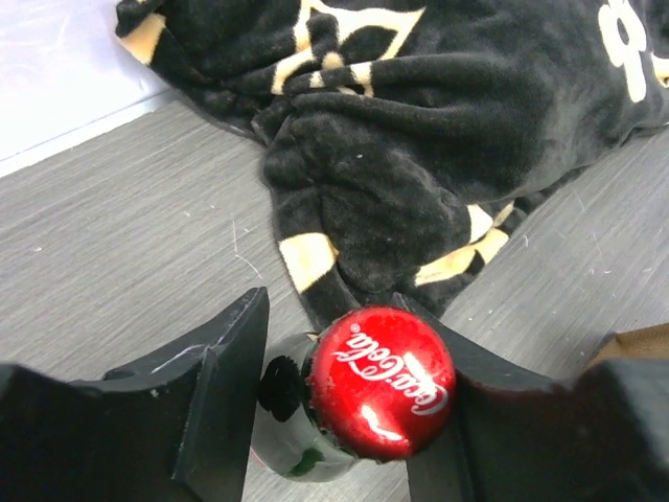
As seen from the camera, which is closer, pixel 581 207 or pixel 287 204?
pixel 287 204

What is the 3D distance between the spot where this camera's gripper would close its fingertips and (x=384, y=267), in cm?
17.3

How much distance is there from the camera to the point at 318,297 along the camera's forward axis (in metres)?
0.32

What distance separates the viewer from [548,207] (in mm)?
418

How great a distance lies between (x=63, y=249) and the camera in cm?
30.5

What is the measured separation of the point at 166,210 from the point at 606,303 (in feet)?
1.34

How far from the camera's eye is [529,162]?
299 mm

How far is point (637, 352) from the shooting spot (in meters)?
0.34

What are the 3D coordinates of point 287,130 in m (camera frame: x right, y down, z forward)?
(-0.039, -0.102, 0.341)

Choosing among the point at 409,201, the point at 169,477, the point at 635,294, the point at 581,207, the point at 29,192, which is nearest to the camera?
the point at 169,477

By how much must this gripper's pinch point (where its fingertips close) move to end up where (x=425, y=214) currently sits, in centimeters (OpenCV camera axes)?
(6.8, -4.5, 14.8)

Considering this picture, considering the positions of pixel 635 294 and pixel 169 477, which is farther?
pixel 635 294

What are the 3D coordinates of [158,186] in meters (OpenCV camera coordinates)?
(-0.147, -0.055, 0.341)

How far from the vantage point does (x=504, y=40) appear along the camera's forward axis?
0.938ft

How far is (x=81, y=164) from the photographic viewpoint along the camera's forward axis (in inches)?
13.17

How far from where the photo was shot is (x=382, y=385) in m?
0.07

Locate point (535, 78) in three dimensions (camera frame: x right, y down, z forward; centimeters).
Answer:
(13.6, -11.8, 27.5)

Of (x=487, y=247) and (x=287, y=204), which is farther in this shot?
(x=487, y=247)

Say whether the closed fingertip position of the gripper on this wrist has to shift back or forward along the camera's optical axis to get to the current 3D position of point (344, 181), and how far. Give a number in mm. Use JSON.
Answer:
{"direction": "forward", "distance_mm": 158}

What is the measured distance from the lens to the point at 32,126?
32.3cm

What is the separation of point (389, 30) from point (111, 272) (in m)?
0.28

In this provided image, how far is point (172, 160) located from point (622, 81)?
374 mm

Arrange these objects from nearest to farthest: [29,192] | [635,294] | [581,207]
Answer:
[29,192] < [635,294] < [581,207]

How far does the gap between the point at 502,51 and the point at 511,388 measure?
0.29 metres

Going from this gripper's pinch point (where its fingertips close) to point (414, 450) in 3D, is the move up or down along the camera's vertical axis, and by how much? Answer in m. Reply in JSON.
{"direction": "down", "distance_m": 0.018}

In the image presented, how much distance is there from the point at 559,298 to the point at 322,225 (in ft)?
0.76

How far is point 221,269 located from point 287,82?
161 millimetres
